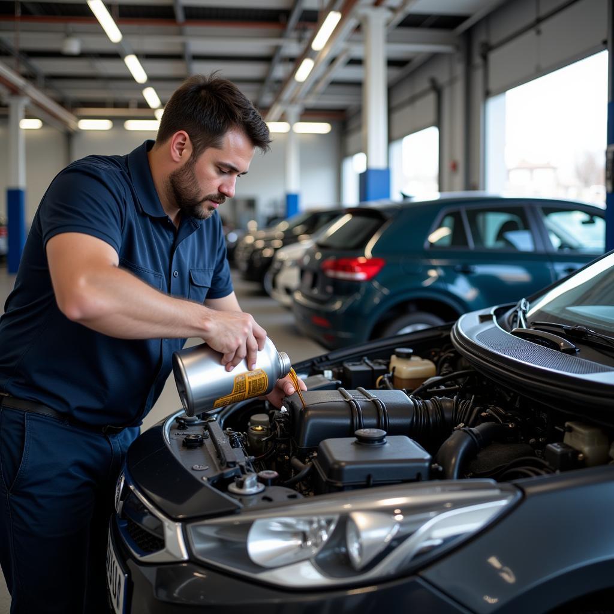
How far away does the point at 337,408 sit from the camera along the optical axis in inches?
72.5

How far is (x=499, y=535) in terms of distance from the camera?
1.22 m

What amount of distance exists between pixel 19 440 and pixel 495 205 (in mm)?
4334

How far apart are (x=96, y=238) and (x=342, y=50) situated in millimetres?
12387

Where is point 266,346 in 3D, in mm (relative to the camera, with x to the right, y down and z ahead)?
(-107, 106, 1729)

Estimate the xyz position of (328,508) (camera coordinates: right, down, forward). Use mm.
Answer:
(43, 391, 1270)

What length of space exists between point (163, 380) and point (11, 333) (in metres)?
0.45

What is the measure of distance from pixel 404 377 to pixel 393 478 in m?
1.00

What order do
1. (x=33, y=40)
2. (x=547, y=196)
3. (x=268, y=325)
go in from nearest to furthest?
(x=547, y=196)
(x=268, y=325)
(x=33, y=40)

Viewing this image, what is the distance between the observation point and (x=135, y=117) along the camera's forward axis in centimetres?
2292

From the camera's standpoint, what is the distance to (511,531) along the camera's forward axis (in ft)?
4.00

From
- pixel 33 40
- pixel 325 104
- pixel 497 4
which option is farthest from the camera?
pixel 325 104

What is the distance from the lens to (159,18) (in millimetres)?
12578

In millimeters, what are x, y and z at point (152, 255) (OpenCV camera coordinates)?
(-452, -150, 1905)

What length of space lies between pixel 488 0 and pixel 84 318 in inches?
466

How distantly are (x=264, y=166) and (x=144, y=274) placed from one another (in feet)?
75.3

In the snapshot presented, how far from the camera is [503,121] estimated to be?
1236 centimetres

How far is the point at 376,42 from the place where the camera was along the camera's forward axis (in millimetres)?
9906

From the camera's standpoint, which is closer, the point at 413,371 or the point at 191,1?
the point at 413,371

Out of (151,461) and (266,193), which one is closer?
(151,461)

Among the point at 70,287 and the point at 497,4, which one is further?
the point at 497,4

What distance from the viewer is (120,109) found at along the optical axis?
72.1 ft

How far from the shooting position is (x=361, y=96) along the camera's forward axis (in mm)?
20062
